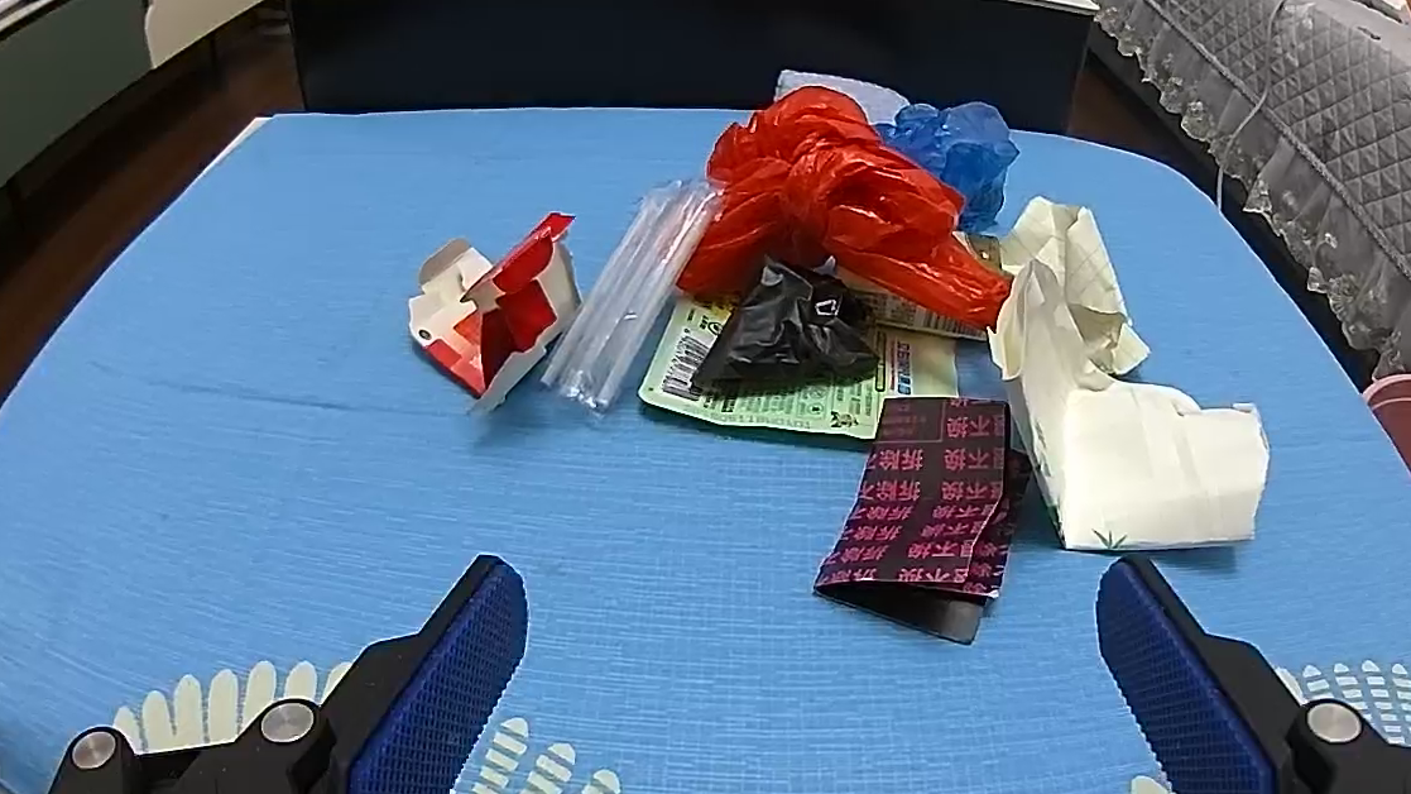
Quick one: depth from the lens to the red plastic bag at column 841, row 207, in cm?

29.3

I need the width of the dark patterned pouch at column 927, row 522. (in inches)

2.1

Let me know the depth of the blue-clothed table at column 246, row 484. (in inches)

9.0

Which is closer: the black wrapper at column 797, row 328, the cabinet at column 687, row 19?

black wrapper

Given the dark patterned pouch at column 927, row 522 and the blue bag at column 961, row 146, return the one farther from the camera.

blue bag

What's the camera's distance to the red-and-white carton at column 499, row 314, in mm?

244

